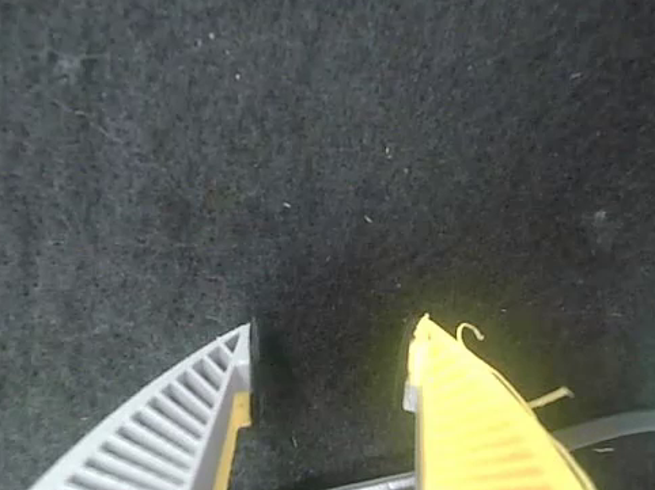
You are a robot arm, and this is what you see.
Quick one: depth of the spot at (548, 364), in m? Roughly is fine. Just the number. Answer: 0.13
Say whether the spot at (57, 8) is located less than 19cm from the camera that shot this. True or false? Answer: True
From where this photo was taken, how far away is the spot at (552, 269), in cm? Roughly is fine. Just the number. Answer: 12
